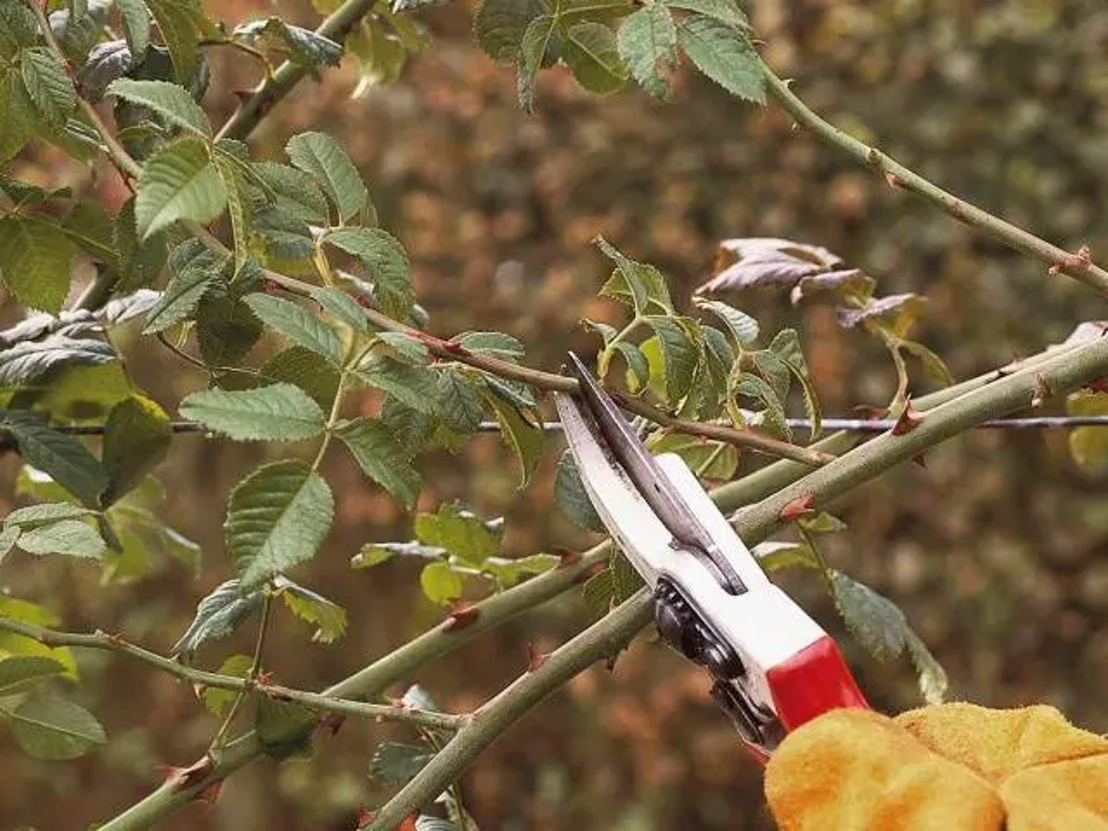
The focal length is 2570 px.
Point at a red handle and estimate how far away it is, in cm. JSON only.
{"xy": [812, 684], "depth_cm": 64.8}
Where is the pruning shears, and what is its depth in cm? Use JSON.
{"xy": [705, 579], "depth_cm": 68.0}
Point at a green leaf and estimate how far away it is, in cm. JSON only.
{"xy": [257, 412], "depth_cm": 65.3}
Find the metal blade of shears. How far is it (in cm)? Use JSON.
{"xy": [651, 478], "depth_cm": 71.1}
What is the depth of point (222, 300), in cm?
71.5
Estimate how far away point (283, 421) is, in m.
0.655
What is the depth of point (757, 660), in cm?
65.2
